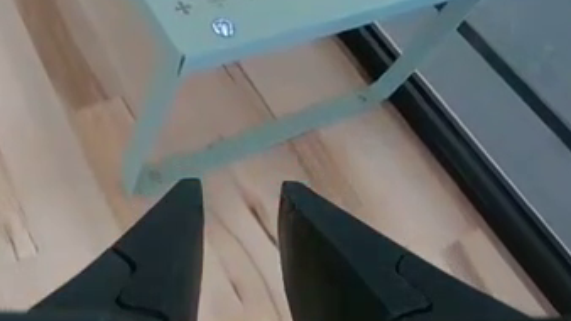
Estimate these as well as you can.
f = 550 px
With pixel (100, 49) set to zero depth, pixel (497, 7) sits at 1.762 m.
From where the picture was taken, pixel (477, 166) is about 0.396 m away.
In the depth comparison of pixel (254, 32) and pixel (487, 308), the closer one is pixel (487, 308).
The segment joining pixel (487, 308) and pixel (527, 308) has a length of 0.340 m.
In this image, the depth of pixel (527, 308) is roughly 0.374 m.
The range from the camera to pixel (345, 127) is 0.397 m.
